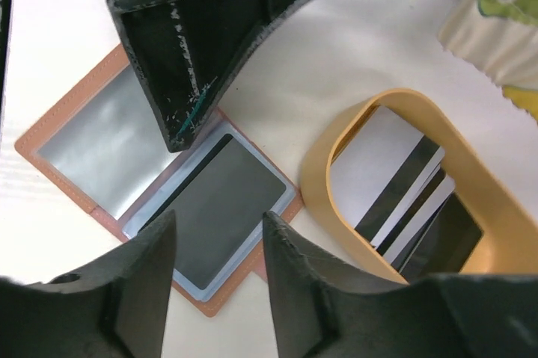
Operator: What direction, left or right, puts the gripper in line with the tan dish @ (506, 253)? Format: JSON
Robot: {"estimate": "right"}
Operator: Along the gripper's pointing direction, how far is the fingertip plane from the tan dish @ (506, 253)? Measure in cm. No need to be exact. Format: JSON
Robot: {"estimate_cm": 3}
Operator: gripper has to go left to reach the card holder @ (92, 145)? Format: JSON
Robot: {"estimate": true}
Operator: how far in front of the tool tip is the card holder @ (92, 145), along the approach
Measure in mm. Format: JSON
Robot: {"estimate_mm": 60}
